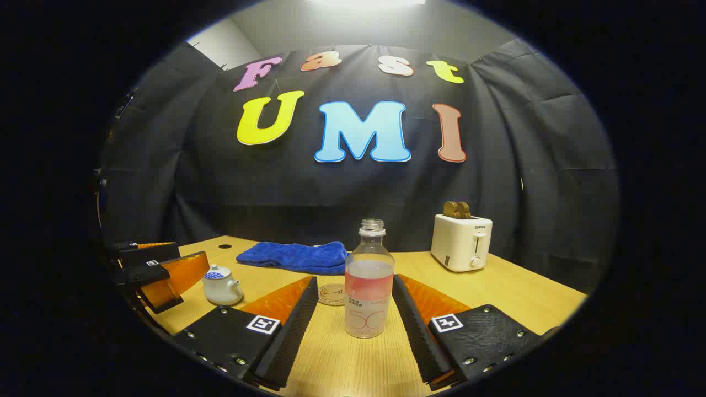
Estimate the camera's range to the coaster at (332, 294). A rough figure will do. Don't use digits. thirty centimetres
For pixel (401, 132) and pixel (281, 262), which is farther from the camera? pixel (401, 132)
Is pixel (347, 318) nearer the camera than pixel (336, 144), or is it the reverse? pixel (347, 318)
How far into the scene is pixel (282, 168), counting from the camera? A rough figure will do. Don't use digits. sixty-one centimetres
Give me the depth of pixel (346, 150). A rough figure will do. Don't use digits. fifty-nine centimetres
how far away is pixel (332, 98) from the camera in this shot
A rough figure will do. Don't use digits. fifty-nine centimetres
